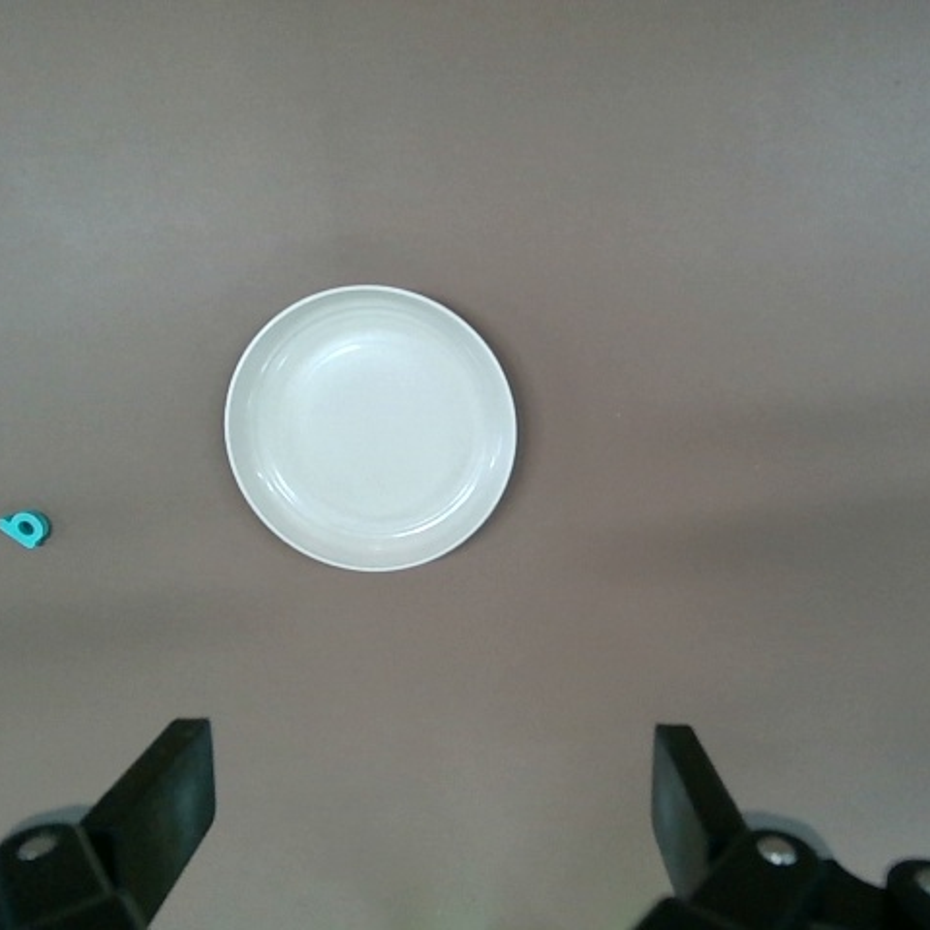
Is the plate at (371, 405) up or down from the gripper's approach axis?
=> The gripper should go up.
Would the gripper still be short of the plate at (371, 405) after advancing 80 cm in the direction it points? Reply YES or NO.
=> NO
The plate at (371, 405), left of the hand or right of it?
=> Confirmed: left.
